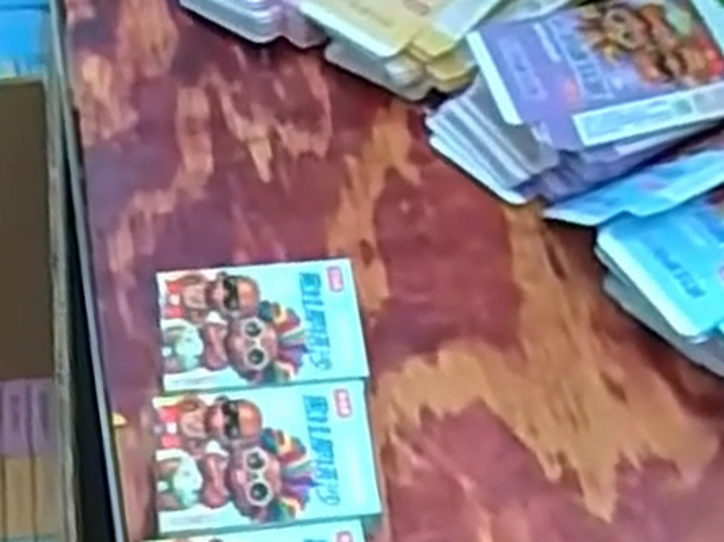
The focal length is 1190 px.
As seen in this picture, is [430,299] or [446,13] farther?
[446,13]

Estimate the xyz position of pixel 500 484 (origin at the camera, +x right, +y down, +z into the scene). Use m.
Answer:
(0.060, 0.094, 0.527)

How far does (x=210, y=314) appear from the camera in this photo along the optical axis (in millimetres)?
538

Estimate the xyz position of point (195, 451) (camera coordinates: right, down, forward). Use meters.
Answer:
(-0.072, 0.077, 0.498)

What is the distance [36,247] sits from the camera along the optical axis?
29.92 inches

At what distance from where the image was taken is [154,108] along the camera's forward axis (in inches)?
25.05

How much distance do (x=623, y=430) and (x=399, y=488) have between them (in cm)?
10.6

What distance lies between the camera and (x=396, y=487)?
1.717 ft

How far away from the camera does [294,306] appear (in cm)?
54.2

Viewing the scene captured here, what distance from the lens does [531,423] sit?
0.54m

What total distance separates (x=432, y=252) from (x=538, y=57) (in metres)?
0.11

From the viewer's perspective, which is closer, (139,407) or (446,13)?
(139,407)

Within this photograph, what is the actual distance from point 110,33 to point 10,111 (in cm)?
7.9

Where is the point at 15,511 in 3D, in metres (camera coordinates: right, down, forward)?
(-0.251, 0.174, 0.833)

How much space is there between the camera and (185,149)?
0.62 metres

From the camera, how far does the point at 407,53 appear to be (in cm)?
62.6

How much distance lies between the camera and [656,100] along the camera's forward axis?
59.2 centimetres

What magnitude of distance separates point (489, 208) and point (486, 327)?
2.78 inches

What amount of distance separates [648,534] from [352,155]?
24.4cm

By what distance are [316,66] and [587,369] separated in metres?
0.23
